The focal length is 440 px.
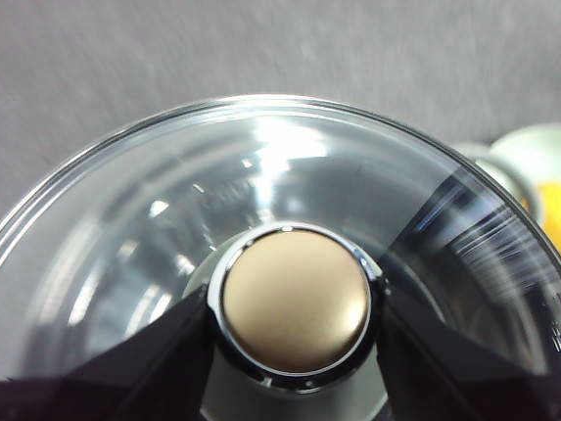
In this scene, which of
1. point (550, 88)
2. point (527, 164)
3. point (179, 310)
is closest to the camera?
point (179, 310)

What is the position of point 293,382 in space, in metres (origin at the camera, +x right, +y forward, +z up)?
(0.003, 0.097, -0.037)

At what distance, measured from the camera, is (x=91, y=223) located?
0.176m

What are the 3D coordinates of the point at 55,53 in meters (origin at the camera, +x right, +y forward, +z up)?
(-0.228, 0.458, 0.159)

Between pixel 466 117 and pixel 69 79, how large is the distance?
38.7 cm

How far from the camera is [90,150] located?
17.5cm

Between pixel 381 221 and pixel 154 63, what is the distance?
350mm

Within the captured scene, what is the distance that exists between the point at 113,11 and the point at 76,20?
0.038 meters

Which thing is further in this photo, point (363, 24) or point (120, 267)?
point (363, 24)

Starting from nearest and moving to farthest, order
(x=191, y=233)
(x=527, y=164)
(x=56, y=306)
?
(x=56, y=306), (x=191, y=233), (x=527, y=164)

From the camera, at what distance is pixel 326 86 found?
0.439 m

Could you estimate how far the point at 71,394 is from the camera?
5.9 cm

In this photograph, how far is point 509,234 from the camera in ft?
0.550

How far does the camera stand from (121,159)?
0.592 ft

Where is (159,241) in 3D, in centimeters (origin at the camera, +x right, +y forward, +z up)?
(-5.0, 18.6, -1.3)

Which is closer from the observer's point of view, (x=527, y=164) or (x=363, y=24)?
(x=527, y=164)

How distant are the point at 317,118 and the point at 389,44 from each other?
32.7 cm

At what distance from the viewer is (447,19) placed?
483mm

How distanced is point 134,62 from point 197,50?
0.064 m

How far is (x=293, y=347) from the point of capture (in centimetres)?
9.8

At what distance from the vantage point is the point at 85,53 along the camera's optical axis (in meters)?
0.458

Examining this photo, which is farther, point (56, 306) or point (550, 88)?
point (550, 88)
